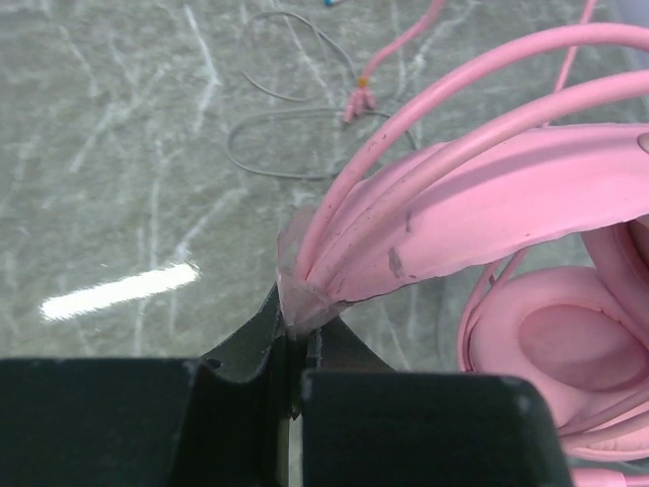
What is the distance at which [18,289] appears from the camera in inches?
14.11

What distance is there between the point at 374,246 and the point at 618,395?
6.54 inches

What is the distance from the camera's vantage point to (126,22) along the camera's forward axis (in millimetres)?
427

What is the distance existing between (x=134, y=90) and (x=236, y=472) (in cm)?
45.3

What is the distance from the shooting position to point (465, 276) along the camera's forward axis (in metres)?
0.477

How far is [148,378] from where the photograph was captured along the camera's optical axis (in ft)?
0.106

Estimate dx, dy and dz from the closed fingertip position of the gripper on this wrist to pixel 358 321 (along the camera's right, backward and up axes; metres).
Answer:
(0.044, -0.284, -0.064)

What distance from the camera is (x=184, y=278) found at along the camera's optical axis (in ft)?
1.300

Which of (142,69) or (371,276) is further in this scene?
(142,69)

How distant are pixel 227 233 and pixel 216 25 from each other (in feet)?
0.802

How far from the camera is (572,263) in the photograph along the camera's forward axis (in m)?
0.519

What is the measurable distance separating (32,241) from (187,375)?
0.423 metres

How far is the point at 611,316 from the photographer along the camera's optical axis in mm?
203

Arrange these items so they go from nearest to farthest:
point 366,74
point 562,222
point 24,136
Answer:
point 562,222 < point 24,136 < point 366,74

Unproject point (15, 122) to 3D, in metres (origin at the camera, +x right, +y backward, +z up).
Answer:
(-0.299, -0.382, 0.120)

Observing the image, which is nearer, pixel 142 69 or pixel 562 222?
pixel 562 222

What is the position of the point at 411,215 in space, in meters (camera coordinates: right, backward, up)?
(0.022, -0.100, 0.008)

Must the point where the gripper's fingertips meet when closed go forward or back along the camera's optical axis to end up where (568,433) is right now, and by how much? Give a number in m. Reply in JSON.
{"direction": "forward", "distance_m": 0.030}

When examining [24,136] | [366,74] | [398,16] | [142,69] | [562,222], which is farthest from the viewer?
[398,16]

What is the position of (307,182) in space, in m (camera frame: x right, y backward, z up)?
(-0.017, -0.447, 0.072)

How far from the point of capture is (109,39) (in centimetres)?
41.9

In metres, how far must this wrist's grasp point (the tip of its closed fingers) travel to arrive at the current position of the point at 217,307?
0.273

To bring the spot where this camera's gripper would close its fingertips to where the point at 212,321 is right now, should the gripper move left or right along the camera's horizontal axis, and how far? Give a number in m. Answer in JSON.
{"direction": "left", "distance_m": 0.105}

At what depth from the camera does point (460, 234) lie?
0.097 m

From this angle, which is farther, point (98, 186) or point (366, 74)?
point (366, 74)

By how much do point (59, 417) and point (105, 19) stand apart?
514mm

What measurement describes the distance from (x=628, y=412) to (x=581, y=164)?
144mm
